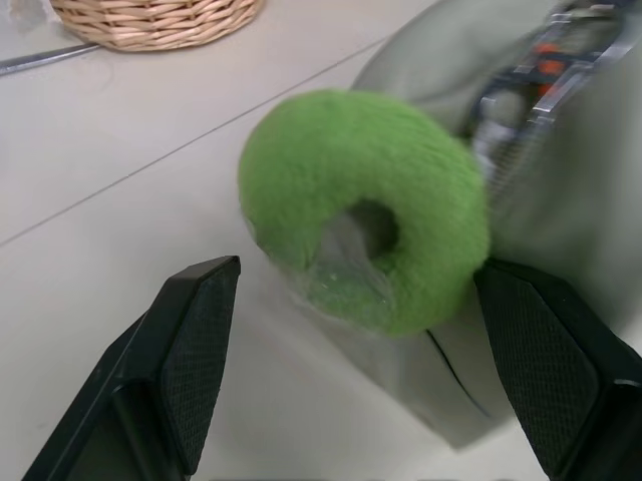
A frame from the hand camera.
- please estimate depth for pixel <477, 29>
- Roughly 99 mm
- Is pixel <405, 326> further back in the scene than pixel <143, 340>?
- Yep
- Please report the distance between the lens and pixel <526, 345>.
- Roughly 75 mm
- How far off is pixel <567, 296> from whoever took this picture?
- Roughly 73 mm
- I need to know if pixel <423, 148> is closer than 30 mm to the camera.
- Nope
